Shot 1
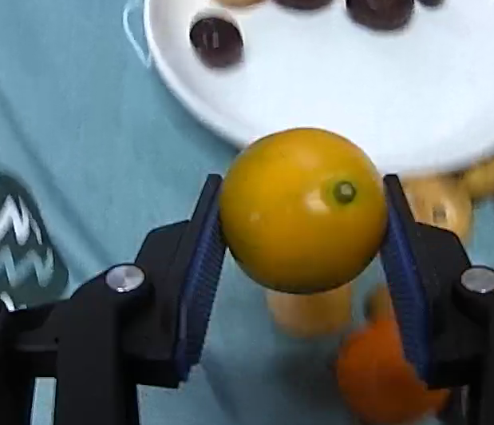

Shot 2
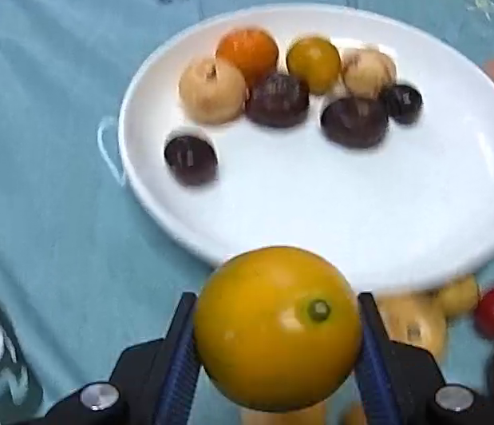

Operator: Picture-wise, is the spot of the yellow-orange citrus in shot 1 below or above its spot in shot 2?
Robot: above
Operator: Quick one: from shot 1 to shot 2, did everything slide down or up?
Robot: down
